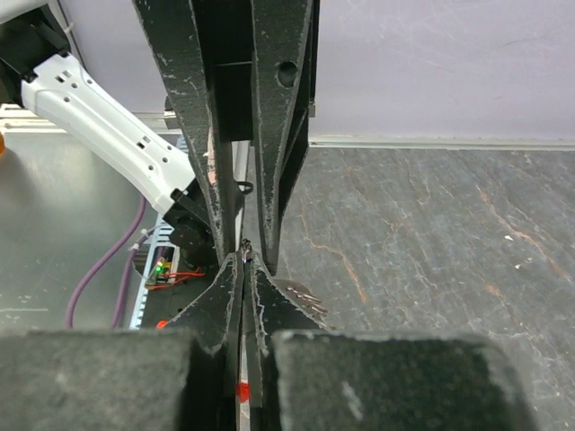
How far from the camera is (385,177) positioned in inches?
25.35

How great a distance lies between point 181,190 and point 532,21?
22.50 inches

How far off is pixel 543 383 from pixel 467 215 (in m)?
0.24

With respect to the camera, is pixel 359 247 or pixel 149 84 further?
pixel 149 84

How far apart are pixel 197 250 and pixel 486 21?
537 mm

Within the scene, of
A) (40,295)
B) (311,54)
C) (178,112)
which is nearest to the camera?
(178,112)

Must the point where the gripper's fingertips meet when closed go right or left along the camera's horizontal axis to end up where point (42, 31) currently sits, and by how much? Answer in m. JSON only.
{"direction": "left", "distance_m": 0.232}

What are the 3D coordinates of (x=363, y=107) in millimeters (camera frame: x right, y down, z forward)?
(135, -195, 717)

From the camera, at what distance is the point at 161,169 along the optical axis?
1.341ft

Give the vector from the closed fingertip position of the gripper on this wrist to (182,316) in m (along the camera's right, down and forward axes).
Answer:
(-0.007, 0.005, -0.064)

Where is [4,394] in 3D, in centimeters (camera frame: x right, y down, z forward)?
(-2.2, 1.4, 2.8)

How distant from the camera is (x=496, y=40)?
62.6 cm

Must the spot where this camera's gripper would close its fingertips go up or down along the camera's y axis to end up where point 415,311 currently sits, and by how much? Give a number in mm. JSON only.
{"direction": "down", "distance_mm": 103}

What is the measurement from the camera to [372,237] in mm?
570

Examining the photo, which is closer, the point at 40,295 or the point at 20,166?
the point at 40,295

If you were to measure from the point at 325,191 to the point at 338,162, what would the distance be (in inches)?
2.76

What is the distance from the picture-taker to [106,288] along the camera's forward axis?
49.3 cm

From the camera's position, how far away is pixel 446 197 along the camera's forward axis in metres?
0.62

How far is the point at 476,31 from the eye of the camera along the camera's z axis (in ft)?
2.02

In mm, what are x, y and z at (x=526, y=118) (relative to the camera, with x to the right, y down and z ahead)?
(428, -176, 743)

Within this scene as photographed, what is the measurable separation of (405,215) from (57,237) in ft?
1.69

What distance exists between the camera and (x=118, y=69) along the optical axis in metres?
0.65

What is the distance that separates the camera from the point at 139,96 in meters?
0.69

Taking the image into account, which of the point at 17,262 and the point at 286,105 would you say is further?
the point at 17,262

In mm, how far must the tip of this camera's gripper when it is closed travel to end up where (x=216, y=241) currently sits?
17

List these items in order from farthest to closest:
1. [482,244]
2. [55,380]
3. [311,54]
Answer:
[482,244] → [311,54] → [55,380]

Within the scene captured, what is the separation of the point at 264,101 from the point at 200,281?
398 millimetres
